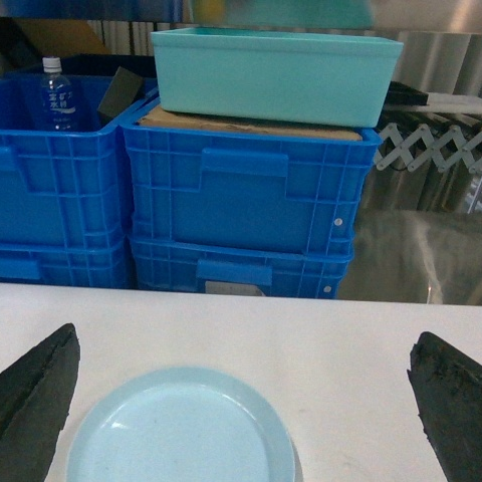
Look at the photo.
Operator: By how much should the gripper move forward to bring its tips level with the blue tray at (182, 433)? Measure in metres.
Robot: 0.152
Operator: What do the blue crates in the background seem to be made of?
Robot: Hard plastic
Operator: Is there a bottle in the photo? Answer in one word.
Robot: Yes
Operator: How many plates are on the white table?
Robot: There is one plate on the table.
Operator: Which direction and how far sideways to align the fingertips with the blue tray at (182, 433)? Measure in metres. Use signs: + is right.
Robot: -0.035
